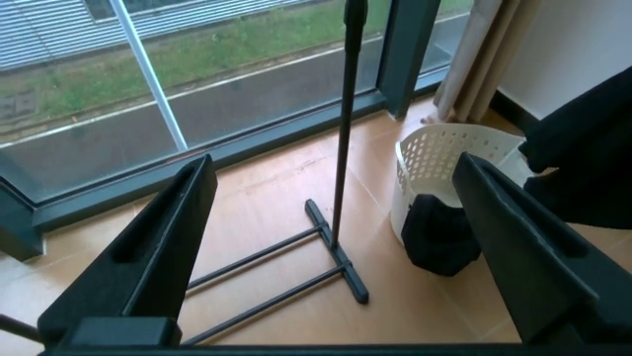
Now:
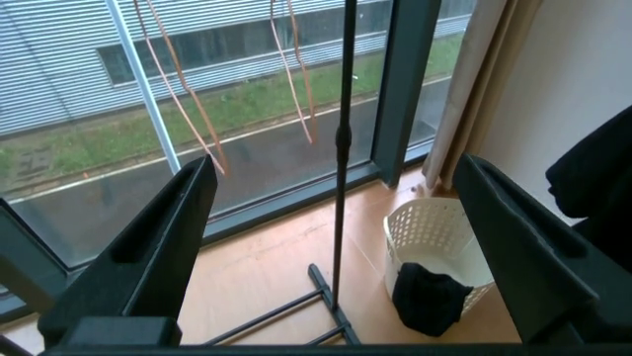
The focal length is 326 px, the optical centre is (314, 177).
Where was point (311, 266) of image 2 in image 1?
[308, 202]
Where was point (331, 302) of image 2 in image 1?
[330, 240]
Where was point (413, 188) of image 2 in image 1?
[422, 120]
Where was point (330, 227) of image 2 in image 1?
[330, 162]
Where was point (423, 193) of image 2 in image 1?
[435, 125]
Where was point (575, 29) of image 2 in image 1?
out of view
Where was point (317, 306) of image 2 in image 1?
[315, 244]
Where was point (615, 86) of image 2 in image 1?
out of view
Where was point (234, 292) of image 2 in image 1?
[223, 229]
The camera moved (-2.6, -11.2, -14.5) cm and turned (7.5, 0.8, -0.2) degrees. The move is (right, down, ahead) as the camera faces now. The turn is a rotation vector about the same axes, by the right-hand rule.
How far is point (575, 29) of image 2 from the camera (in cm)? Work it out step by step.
In image 1: out of view, so can't triangulate
Estimated depth ≈ 108.5 cm
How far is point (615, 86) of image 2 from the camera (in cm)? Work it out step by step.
In image 1: out of view, so can't triangulate
Estimated depth ≈ 105.2 cm
